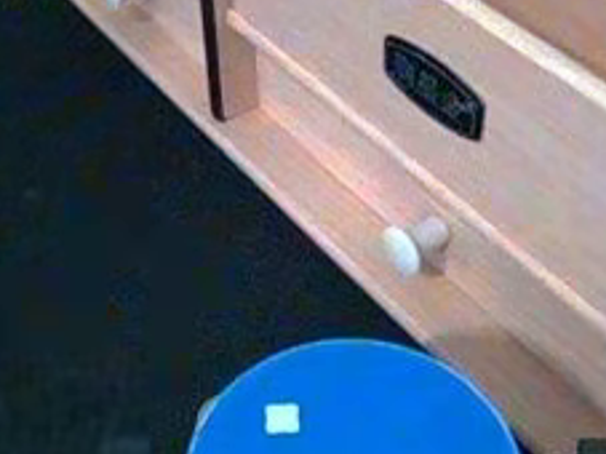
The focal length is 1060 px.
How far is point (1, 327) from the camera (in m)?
0.262
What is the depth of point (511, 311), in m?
0.239
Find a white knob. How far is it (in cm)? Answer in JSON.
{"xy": [417, 247], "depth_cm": 24.2}
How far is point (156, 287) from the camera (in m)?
0.271
